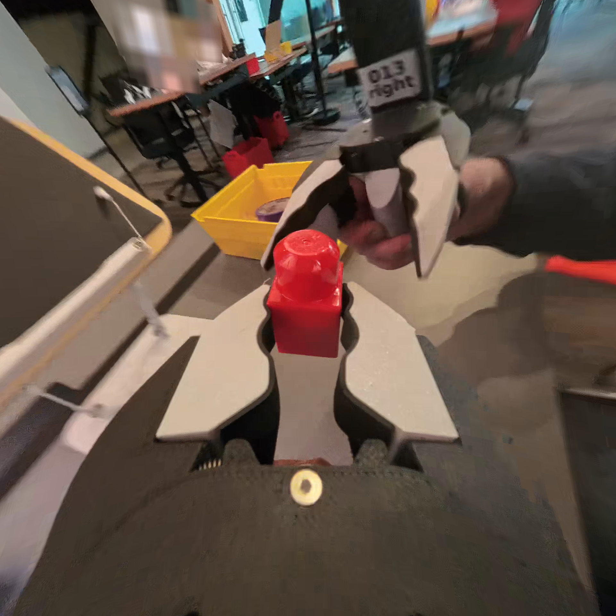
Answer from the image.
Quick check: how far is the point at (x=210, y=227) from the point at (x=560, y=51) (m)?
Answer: 4.612 m
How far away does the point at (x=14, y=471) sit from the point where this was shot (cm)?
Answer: 34.6 cm
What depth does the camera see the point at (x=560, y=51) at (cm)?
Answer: 283.8 cm
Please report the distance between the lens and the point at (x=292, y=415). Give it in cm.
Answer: 30.7 cm
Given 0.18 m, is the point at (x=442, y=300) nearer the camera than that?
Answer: No
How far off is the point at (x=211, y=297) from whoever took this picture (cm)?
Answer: 48.8 cm
